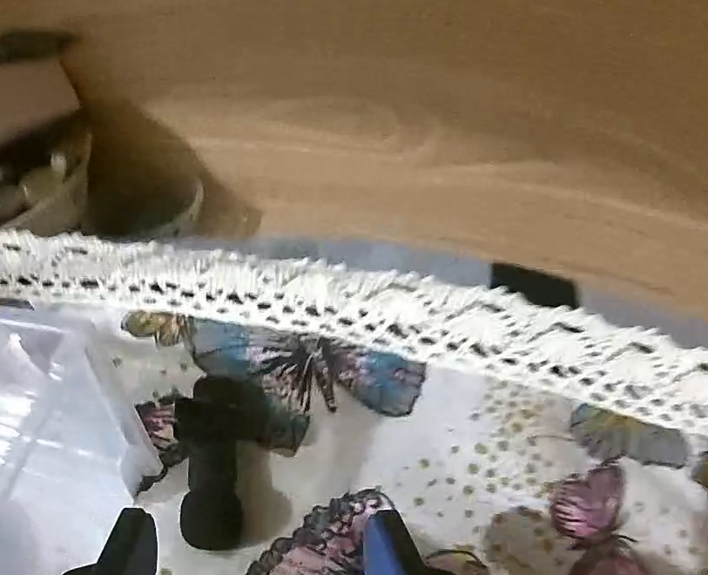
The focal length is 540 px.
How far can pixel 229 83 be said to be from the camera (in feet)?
0.788

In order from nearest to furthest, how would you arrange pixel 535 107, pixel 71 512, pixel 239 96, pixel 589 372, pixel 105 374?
pixel 105 374
pixel 71 512
pixel 589 372
pixel 535 107
pixel 239 96

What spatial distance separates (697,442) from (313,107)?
0.718 feet

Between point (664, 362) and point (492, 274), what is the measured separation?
83 mm

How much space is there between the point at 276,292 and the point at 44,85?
16.1 centimetres

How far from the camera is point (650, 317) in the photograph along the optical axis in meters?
0.206

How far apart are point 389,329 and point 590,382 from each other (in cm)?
8.2

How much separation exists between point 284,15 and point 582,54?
0.125 metres

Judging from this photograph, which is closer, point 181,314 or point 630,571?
point 630,571

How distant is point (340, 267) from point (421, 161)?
82 mm

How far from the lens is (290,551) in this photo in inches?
5.85

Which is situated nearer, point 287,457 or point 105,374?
point 105,374

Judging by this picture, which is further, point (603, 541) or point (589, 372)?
point (589, 372)

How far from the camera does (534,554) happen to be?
150 mm

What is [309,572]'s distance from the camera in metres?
0.144

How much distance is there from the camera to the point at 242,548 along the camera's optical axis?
0.148m

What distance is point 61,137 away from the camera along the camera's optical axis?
0.773 feet

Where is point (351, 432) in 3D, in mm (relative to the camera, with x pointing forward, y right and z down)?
(181, 0, 50)

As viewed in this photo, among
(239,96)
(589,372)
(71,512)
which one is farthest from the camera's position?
(239,96)

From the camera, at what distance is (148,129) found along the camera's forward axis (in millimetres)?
263

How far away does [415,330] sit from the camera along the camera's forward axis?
8.02 inches

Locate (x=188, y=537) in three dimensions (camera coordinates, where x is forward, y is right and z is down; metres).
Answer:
(0.149, -0.051, 0.078)

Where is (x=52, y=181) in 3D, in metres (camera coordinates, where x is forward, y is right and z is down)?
(0.219, -0.136, -0.055)
